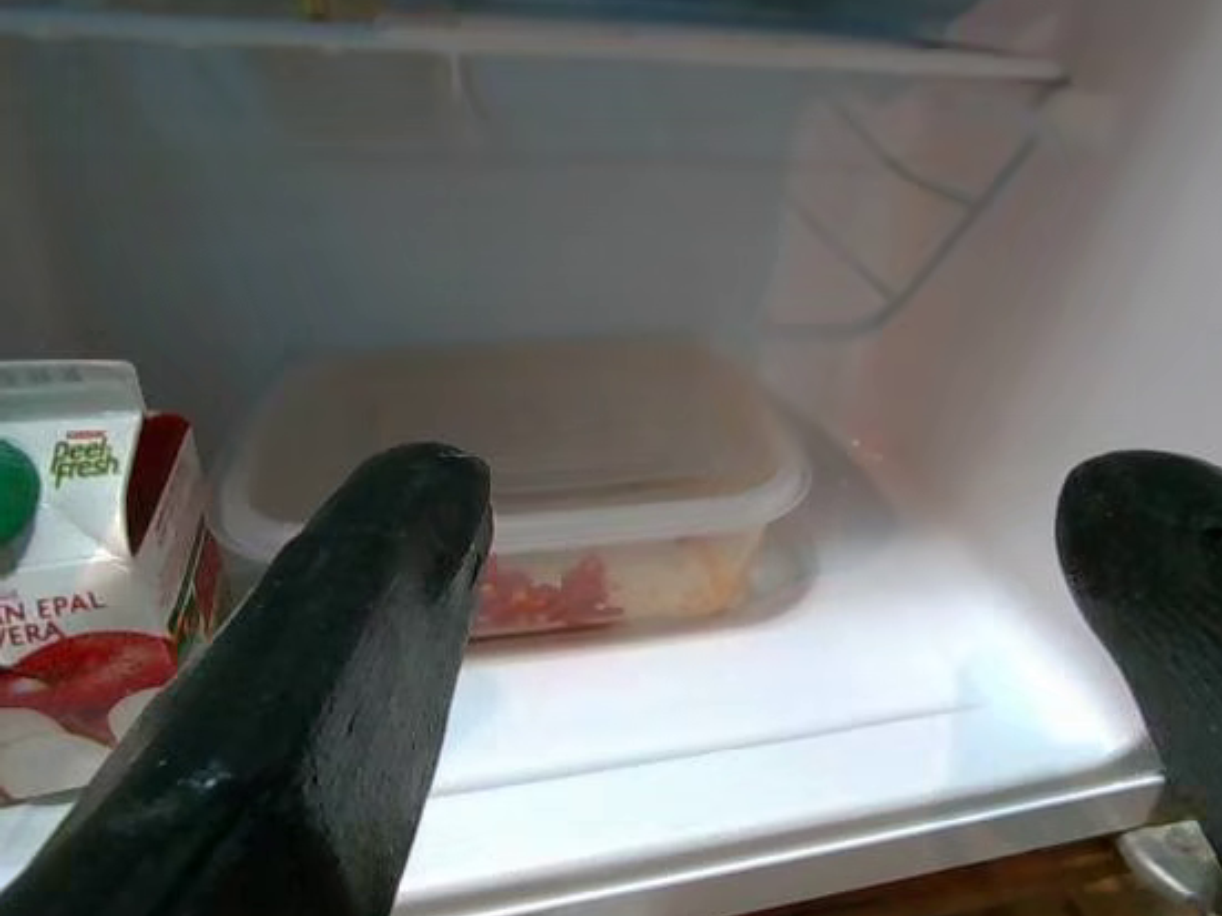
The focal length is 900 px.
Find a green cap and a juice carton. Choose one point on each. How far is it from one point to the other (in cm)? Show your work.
Green cap: pixel (16, 473), depth ≈ 19.3 cm
Juice carton: pixel (111, 564), depth ≈ 19.7 cm
Gap in the image plane ≈ 2.7 cm
Depth gap = 19.7 − 19.3 = 0.4 cm
Total distance = √(gap in the image plane² + depth gap²) = √(2.7² + 0.4²) = 2.7 cm
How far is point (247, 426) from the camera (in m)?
0.30
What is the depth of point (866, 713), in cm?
27.9
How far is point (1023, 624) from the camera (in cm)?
30.9
